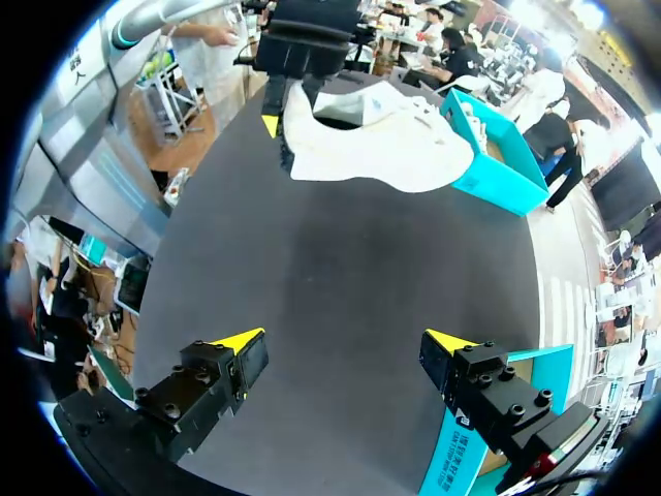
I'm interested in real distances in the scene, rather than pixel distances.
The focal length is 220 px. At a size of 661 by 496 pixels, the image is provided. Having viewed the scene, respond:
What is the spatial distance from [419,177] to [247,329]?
0.35 metres

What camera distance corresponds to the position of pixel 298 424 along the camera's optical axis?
0.28 meters

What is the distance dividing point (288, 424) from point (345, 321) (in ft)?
0.70

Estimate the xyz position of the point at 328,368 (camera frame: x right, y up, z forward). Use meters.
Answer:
(-0.027, -0.189, 0.324)

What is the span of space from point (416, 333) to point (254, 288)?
0.984 feet

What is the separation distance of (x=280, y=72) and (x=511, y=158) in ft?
2.62

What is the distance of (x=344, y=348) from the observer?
33.9cm

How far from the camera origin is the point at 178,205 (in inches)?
15.09

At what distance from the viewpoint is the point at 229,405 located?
0.197ft

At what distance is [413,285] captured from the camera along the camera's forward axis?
395 millimetres

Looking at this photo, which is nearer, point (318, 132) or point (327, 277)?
point (318, 132)

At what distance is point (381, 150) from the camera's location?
0.746 ft

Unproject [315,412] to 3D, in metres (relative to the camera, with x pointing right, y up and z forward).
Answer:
(-0.050, -0.267, 0.293)

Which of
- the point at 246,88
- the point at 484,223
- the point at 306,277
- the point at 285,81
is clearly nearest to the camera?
the point at 285,81

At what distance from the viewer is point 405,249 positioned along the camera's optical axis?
0.42 meters

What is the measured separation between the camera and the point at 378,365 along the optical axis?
336mm

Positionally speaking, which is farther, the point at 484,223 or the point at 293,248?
the point at 484,223

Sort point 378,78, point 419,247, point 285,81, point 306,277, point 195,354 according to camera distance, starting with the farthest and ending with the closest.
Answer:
point 378,78, point 419,247, point 306,277, point 285,81, point 195,354

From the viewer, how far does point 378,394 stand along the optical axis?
1.040ft

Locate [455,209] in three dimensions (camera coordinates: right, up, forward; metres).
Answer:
(0.273, 0.110, 0.478)

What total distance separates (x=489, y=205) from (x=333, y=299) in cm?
50.0

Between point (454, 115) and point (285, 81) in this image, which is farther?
point (454, 115)

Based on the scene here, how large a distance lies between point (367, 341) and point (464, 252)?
0.29m
